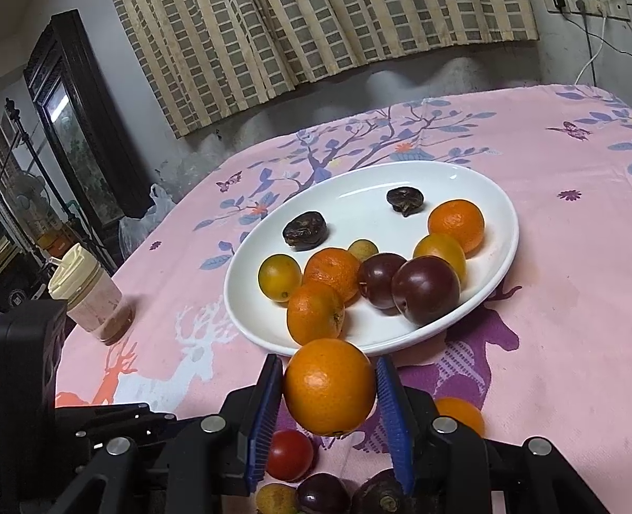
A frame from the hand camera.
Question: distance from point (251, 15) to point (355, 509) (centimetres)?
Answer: 110.9

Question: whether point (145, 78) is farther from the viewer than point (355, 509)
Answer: Yes

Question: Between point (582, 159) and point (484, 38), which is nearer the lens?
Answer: point (582, 159)

